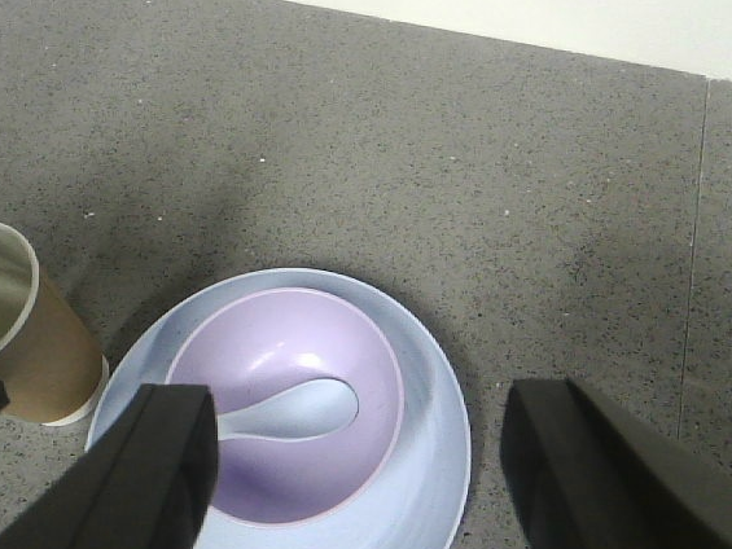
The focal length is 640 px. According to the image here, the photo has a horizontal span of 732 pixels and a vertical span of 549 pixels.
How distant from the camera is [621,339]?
0.428m

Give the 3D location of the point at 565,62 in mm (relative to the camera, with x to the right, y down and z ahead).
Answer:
(173, -184, 555)

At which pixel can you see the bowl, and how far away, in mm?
[284,475], 377 mm

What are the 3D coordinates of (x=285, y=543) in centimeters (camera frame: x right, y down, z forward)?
(-4.5, 15.1, 36.6)

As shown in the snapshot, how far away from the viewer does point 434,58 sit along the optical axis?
0.563 m

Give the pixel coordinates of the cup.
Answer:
(9,323)

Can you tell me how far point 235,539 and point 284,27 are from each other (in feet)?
1.438

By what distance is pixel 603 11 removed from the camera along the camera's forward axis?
0.519 meters

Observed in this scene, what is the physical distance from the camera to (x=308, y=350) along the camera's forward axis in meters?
0.410

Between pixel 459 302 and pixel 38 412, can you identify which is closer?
pixel 38 412

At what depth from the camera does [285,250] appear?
0.469 metres

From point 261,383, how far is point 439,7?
14.48 inches

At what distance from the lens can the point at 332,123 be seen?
0.529 meters

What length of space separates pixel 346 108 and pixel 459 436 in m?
0.294

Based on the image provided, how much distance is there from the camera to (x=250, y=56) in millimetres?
571

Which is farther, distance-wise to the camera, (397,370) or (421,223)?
(421,223)

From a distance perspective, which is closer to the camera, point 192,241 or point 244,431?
point 244,431

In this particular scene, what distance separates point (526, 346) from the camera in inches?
16.80

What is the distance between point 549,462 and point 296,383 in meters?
0.322
